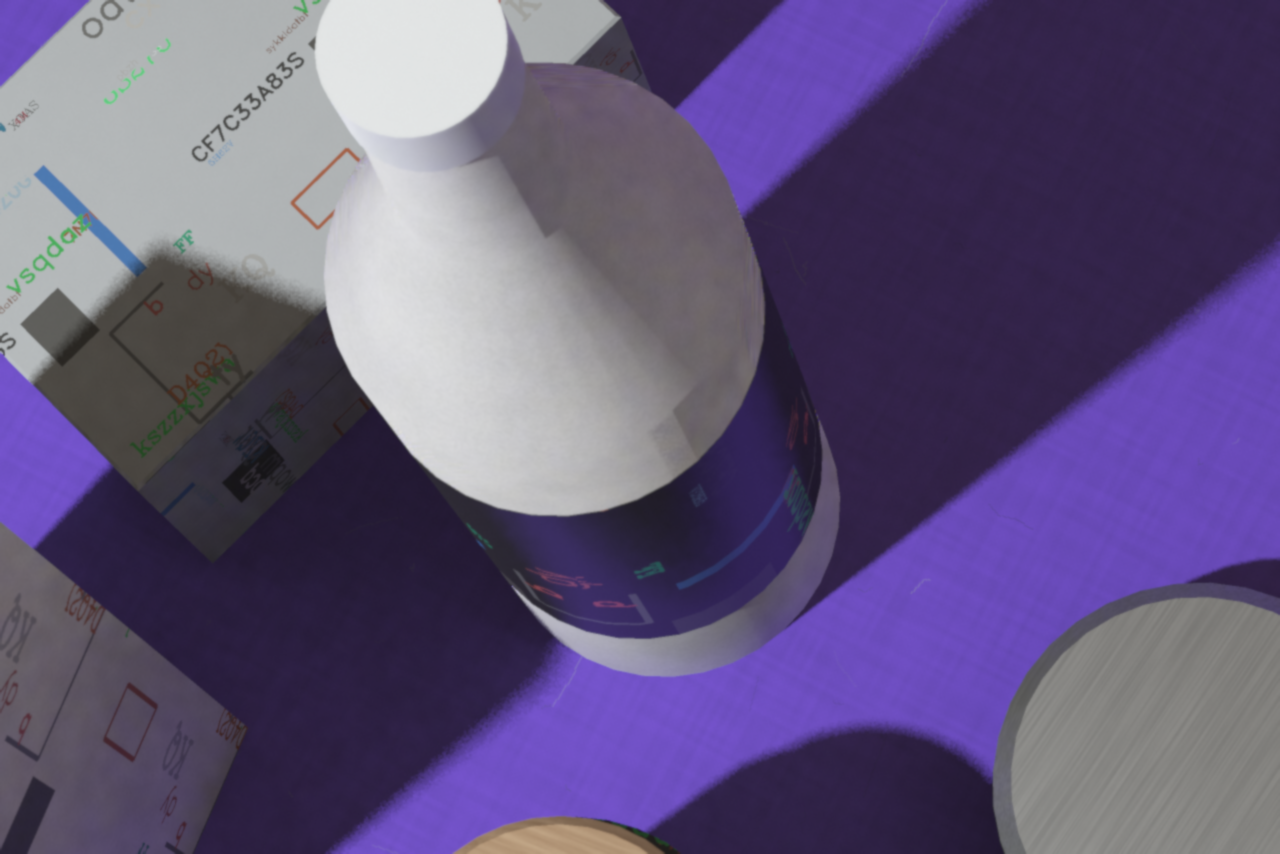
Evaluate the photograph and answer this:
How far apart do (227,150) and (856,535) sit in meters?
0.161

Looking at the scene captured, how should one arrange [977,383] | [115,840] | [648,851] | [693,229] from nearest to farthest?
[693,229], [648,851], [115,840], [977,383]

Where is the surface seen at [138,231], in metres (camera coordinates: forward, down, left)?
(0.910, -0.041, 0.106)

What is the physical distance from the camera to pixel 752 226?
3.161 feet

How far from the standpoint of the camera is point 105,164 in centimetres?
91.5

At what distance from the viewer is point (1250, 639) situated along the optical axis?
889 millimetres

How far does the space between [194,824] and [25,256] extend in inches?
5.09

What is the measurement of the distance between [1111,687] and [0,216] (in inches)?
10.02

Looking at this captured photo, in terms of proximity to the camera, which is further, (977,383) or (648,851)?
(977,383)

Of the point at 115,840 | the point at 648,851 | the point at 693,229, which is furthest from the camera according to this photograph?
the point at 115,840

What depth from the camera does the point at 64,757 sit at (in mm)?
840

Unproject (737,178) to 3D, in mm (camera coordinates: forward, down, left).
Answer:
(967, -56, -22)

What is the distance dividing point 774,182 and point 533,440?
22.3cm

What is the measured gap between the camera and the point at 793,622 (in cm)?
93.9

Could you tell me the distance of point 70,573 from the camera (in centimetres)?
96.5

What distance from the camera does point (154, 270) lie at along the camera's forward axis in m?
0.907

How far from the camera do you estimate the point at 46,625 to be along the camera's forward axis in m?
0.804

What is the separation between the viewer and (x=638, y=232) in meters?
0.737

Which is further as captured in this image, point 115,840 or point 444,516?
point 444,516

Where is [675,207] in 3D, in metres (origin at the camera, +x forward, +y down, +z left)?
(0.748, -0.038, -0.006)

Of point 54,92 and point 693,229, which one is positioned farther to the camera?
point 54,92

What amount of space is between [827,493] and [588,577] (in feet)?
0.293

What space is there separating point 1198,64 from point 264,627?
9.55 inches
